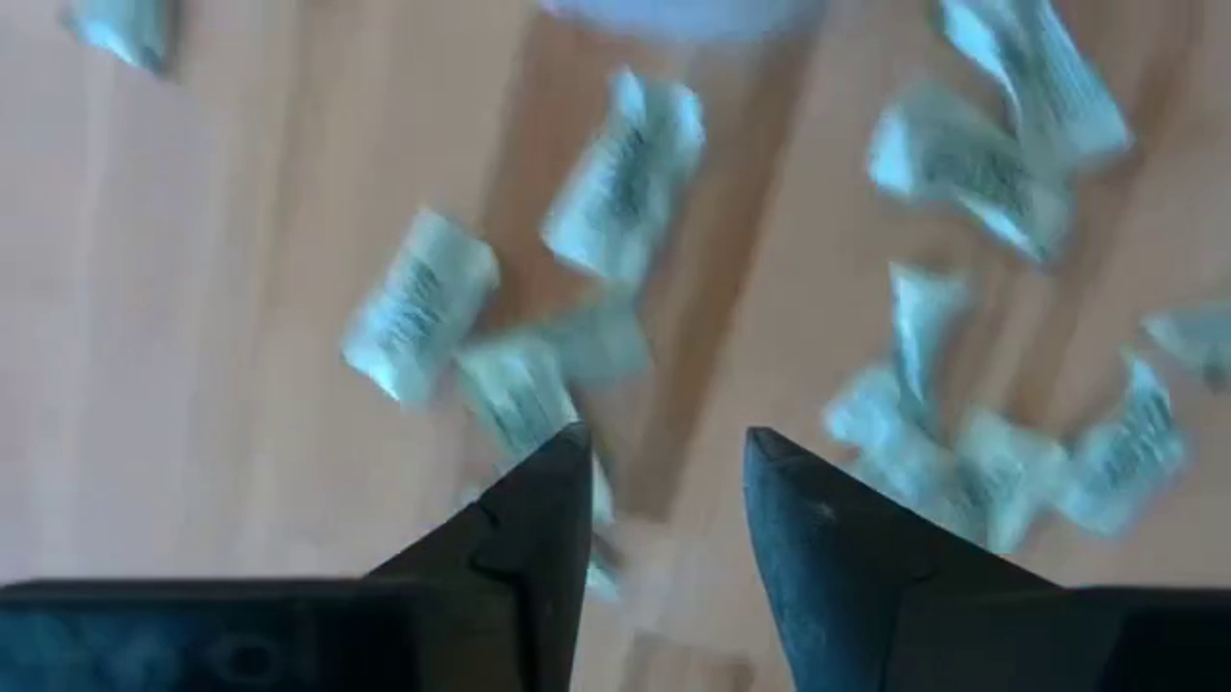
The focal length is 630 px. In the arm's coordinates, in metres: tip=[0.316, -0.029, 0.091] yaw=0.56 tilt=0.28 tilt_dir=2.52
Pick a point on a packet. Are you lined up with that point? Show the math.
Packet: pixel (416, 316)
Spot straight below the gripper: (684, 385)
Error right in the picture ~ -0.086 m
Error up in the picture ~ 0.022 m
Picture right, in the arm's axes = (cos(yaw), sin(yaw)) = (cos(0.56), sin(0.56)) = (0.847, 0.531)
Picture up, in the arm's axes = (-sin(yaw), cos(yaw)) = (-0.531, 0.847)
Move = error right * picture right + error up * picture up = -0.086 * (0.847, 0.531) + 0.022 * (-0.531, 0.847) = (-0.085, -0.027) m
New position = tip + move = (0.316, -0.029) + (-0.085, -0.027) = (0.231, -0.056) m
Length of the move = sqrt((-0.085)**2 + (-0.027)**2) = 0.089 m
Lined up (within 0.02 m)? 0.089 >= 0.02, so no
